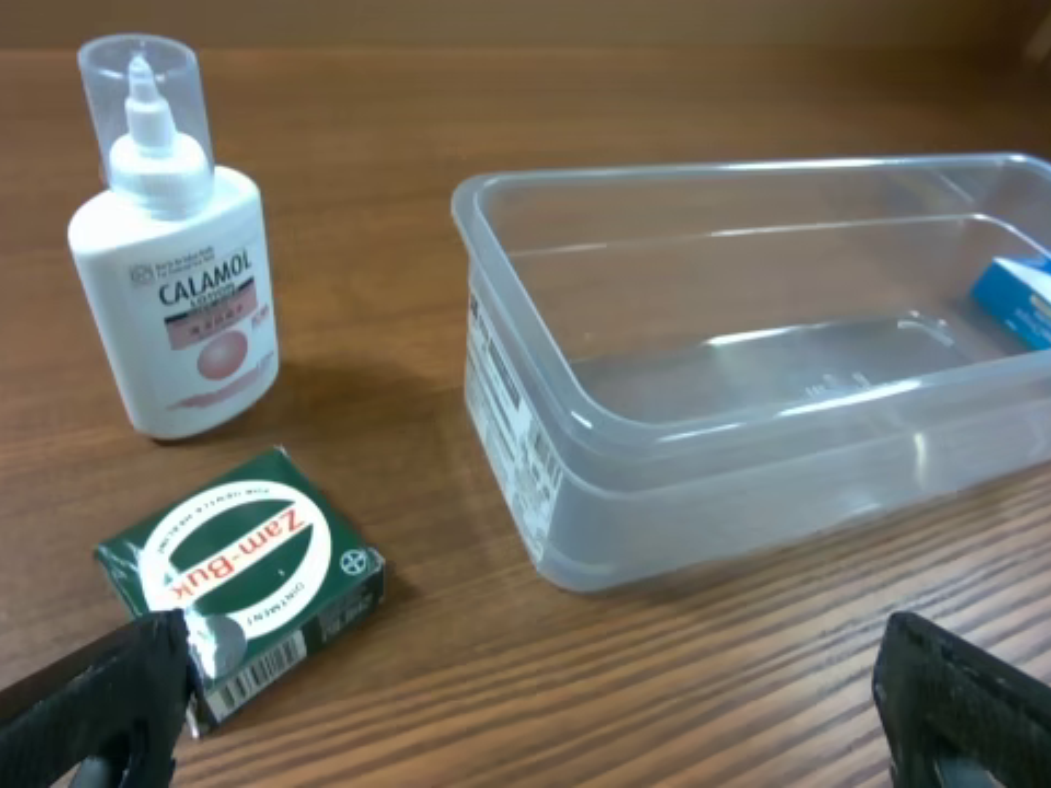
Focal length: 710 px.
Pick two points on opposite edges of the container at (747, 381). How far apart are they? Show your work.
Real span ~ 15.3 cm
Edge pixels: (837, 161), (862, 515)
Span in pixels = sqrt((862 - 837)**2 + (515 - 161)**2) = 355 px
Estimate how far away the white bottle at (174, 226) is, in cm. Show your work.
Real span ~ 5.8 cm
Edge pixels: (75, 260), (259, 198)
Span in pixels = sqrt((259 - 75)**2 + (260 - 198)**2) = 194 px
Depth = focal length * real span / span in pixels = 710 * 5.8 / 194 = 21.2 cm
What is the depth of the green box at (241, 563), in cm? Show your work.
Real span ~ 6.4 cm
Edge pixels: (199, 488), (297, 662)
Span in pixels = sqrt((297 - 199)**2 + (662 - 488)**2) = 200 px
Depth = focal length * real span / span in pixels = 710 * 6.4 / 200 = 22.7 cm
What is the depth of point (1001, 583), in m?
0.288
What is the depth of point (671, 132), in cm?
54.9
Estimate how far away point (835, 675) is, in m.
0.248
